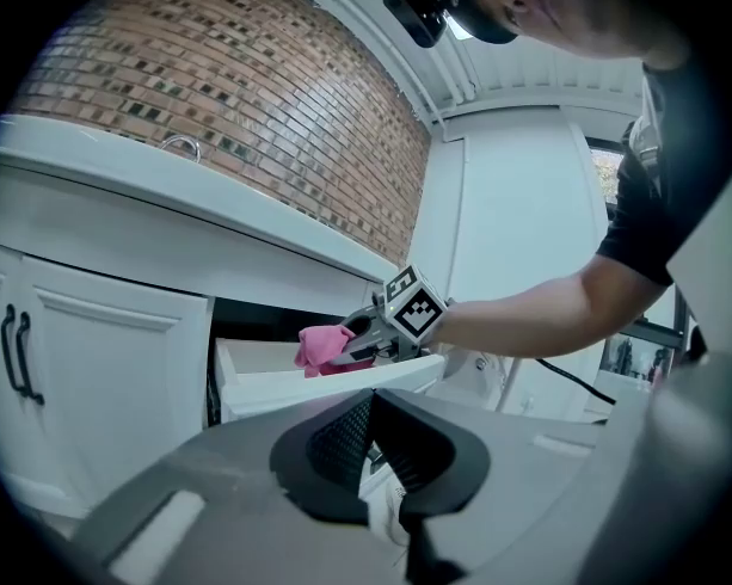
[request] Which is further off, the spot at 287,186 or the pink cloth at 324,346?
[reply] spot at 287,186
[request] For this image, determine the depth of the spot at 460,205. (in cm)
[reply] 120.1
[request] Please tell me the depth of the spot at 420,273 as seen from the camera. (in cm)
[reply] 23.6
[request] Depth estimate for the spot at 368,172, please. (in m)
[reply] 0.959
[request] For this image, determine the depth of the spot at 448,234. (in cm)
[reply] 125.1
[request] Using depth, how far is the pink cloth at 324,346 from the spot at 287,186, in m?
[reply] 0.721
